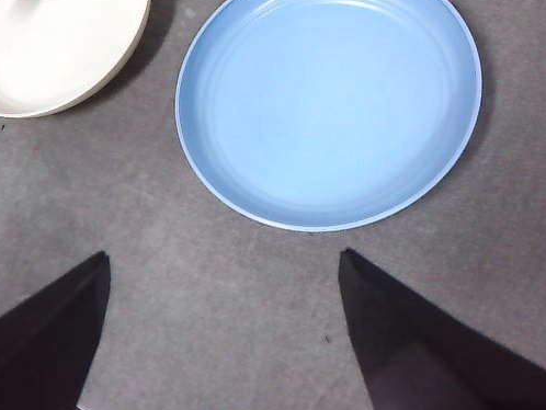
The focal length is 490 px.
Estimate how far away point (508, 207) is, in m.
0.296
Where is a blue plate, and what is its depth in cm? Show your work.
Pixel: (328, 92)
Endpoints: (177, 94), (480, 94)
Apparent size = 480 - 177 = 303 px
True size ~ 20.0 cm
Distance = focal length * true size / apparent size = 490 * 20.0 / 303 = 32.3 cm
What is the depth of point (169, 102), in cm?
39.0
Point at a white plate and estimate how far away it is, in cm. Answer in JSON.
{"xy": [35, 46], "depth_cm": 44.5}
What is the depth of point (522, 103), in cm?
31.4
